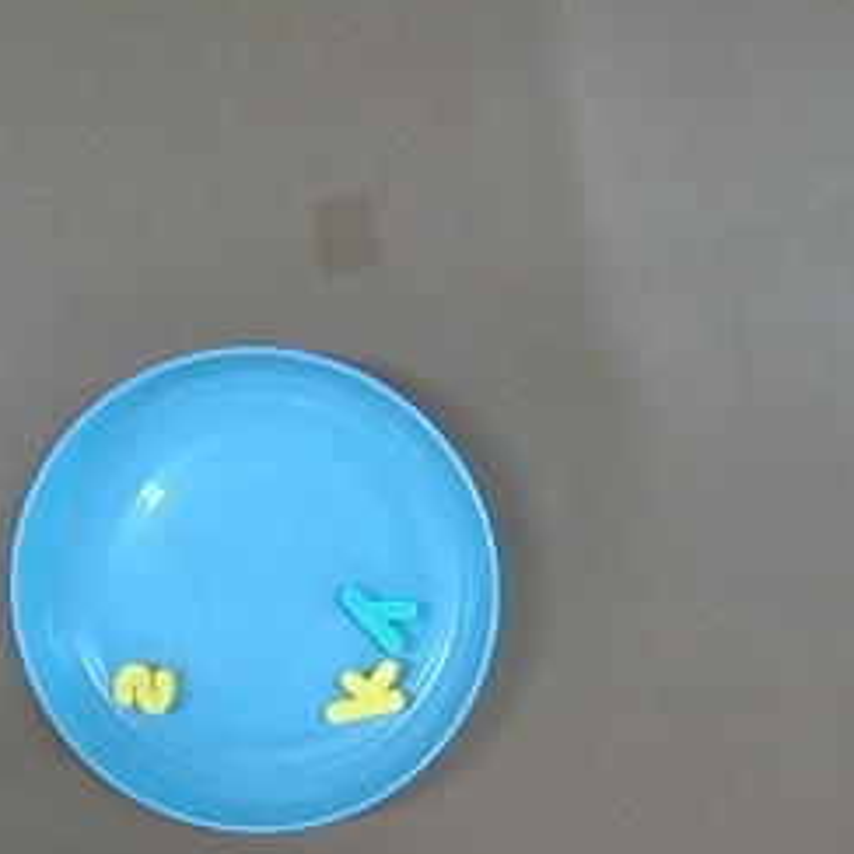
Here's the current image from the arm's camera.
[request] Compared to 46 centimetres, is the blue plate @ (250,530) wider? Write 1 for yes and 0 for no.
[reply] 0
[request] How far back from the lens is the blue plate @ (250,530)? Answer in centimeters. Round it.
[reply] 57 centimetres.
